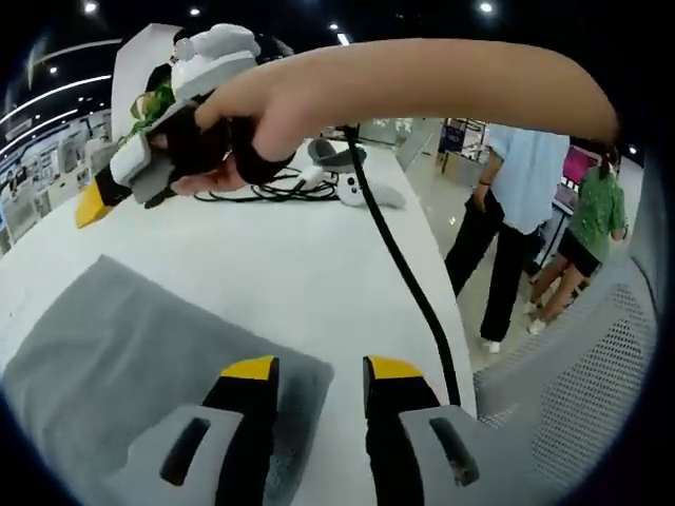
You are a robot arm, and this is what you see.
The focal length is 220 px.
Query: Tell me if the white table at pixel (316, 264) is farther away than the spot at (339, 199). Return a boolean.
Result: false
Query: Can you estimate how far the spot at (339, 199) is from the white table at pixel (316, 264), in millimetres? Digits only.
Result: 212
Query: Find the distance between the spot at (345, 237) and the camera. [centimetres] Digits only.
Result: 30.8
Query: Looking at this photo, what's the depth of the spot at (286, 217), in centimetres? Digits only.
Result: 33.8
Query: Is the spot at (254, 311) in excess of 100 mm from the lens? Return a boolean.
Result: true
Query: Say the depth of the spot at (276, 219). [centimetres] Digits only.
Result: 32.9
